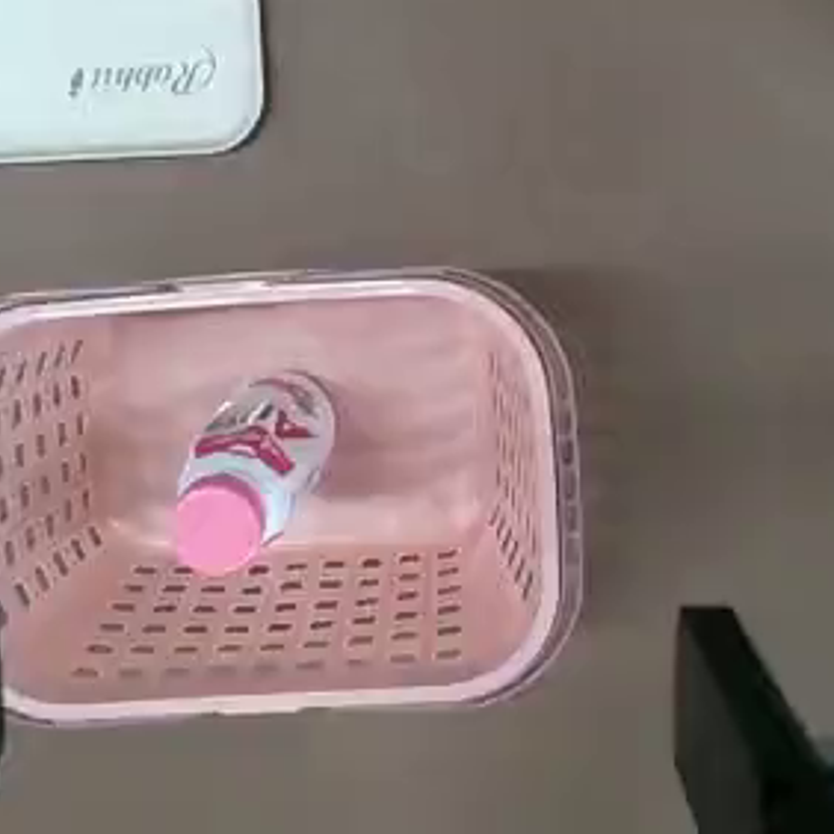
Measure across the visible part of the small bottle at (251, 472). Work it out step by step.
Real span ≈ 5.5 cm
Edges: (198, 437), (294, 501)
Span in pixels = sqrt((294 - 198)^2 + (501 - 437)^2) = 115 px
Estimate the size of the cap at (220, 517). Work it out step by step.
Real span ≈ 3.9 cm
Edges: (220, 477), (220, 572)
Span in pixels = 572 - 477 = 95 px
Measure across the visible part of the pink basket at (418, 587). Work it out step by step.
Real span ≈ 19.9 cm
Edges: (233, 278), (256, 710)
Span in pixels = sqrt((256 - 233)^2 + (710 - 278)^2) = 433 px
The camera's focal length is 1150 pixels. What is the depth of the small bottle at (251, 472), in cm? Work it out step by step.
Depth = focal length * real span / span in pixels = 1150 * 5.5 / 115 = 55.0 cm
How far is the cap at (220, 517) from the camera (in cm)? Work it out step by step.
Depth = focal length * real span / span in pixels = 1150 * 3.9 / 95 = 47.2 cm
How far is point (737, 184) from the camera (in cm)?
66.5
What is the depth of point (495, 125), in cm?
66.7
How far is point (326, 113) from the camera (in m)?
0.670
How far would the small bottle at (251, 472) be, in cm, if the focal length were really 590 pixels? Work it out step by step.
Depth = focal length * real span / span in pixels = 590 * 5.5 / 115 = 28.2 cm
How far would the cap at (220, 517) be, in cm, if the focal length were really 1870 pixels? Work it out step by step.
Depth = focal length * real span / span in pixels = 1870 * 3.9 / 95 = 76.8 cm
